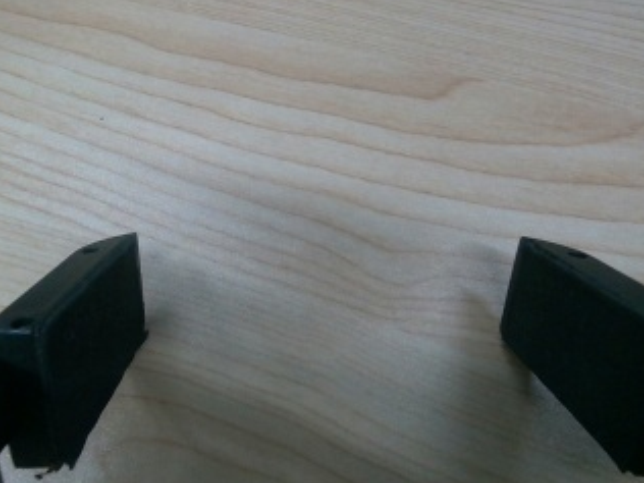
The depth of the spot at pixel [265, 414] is 92 mm.
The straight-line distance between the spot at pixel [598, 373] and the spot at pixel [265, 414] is 60 mm.
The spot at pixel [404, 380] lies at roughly 98 mm from the camera.
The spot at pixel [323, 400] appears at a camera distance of 94 mm.
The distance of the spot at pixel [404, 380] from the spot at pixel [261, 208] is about 54 mm.
